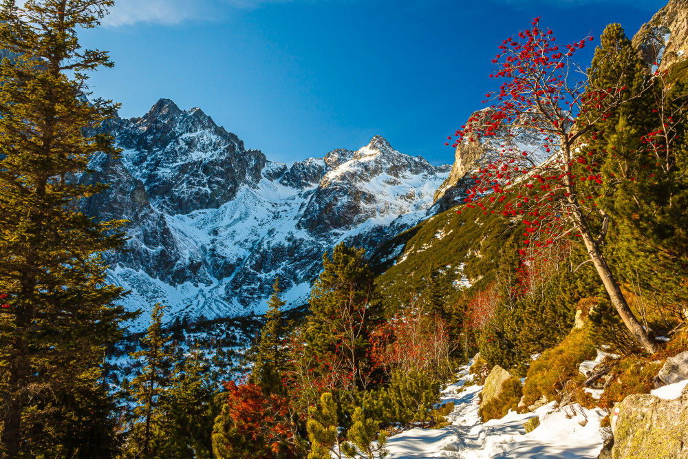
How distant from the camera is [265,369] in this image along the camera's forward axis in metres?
10.5

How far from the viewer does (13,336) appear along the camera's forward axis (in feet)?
25.9

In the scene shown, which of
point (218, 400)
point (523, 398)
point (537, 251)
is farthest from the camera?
point (218, 400)

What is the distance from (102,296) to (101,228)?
2.17m

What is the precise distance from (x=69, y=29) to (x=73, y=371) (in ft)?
35.3

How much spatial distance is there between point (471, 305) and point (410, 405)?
31.9 metres

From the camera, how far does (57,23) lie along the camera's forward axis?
10117 millimetres

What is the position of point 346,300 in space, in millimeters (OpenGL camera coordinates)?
(133, -3929, -17234)

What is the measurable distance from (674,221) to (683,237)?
34 cm

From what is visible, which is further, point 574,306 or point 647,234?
point 574,306

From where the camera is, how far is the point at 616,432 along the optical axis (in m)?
4.27

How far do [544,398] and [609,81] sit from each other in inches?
564

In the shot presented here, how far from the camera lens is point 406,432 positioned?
358 inches

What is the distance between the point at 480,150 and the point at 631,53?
408 inches

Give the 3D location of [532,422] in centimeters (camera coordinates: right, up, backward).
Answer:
(397, -406, -655)

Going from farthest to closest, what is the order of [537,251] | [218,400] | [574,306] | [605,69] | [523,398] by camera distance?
[218,400], [605,69], [574,306], [523,398], [537,251]

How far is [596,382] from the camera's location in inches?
252

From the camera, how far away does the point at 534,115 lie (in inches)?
225

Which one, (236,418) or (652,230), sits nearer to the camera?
(652,230)

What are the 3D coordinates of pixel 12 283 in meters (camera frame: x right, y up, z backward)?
(-9.21, -1.51, -8.62)

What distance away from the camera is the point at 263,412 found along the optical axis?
10125mm

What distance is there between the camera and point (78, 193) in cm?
964

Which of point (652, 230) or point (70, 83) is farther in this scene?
point (70, 83)
